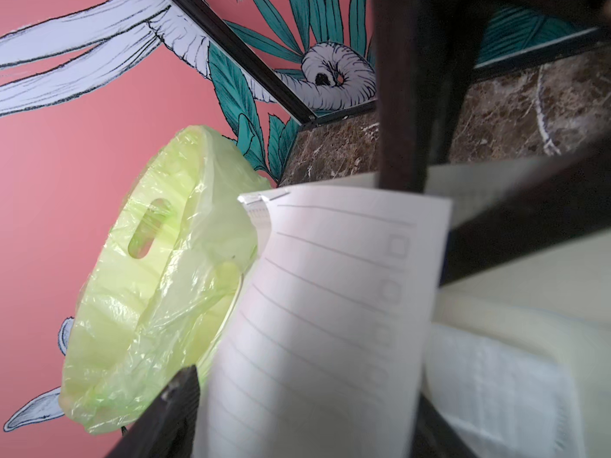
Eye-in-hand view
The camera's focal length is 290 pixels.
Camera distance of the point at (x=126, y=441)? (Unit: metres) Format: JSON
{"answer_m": 0.065}
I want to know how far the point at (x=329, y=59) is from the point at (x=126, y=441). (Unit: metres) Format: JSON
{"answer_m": 0.654}
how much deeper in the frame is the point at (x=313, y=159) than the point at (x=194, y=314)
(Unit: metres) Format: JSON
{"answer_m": 0.451}
